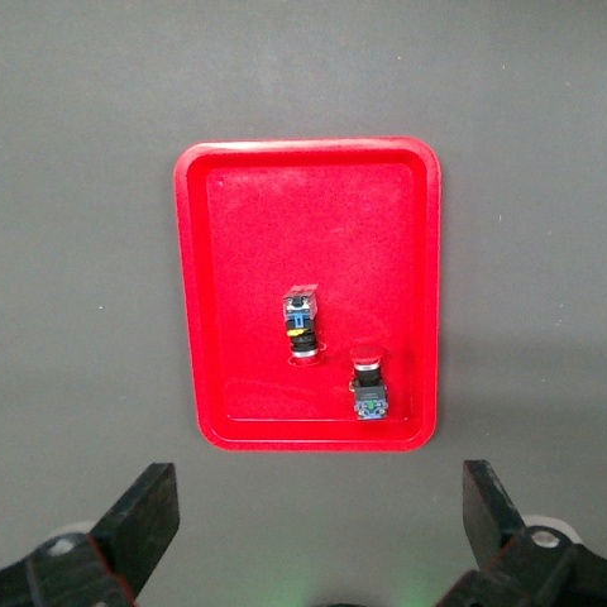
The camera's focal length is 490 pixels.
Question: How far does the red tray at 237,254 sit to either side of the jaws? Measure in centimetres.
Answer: Left: 11.5 centimetres

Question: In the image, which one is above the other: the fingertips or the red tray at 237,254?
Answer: The red tray at 237,254

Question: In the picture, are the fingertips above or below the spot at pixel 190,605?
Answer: Above

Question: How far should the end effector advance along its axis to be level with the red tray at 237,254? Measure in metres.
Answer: 0.374 metres

